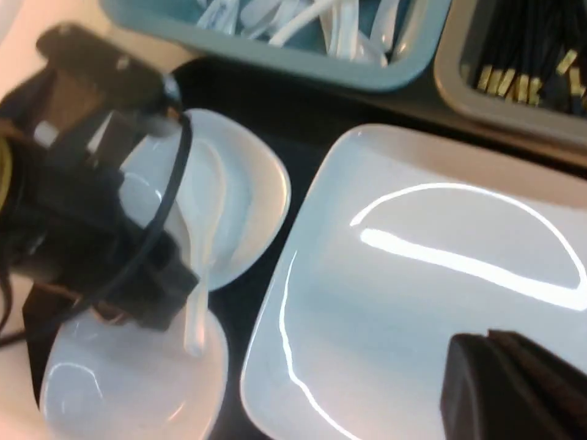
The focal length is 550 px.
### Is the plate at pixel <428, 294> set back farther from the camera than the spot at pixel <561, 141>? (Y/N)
Y

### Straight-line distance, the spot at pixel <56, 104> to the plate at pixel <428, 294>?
About 26 cm, straight-line.

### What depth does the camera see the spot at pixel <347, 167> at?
Looks like 40 cm.

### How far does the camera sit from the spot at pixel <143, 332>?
About 40 cm.

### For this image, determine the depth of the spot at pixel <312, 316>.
The depth is 39 cm.

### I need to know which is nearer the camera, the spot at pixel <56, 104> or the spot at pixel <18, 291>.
The spot at pixel <56, 104> sits closer.

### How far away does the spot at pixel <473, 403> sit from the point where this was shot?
9 cm.

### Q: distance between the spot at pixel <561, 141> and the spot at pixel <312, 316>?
Roughly 19 cm.

